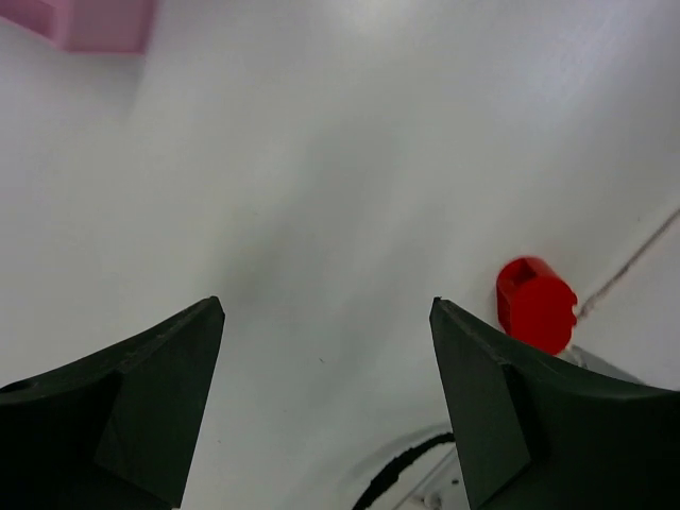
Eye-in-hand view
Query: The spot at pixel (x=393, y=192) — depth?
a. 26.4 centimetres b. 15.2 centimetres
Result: a.
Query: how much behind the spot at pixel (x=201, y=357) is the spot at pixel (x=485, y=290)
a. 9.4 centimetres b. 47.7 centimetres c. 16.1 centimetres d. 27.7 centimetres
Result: c.
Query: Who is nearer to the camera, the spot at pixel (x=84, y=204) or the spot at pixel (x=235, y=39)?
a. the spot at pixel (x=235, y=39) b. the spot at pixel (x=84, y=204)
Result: a.
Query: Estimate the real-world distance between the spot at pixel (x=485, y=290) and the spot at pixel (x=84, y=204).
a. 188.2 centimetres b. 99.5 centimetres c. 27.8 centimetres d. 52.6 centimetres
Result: c.
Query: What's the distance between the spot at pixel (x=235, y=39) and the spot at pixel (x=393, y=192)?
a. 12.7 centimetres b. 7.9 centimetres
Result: a.
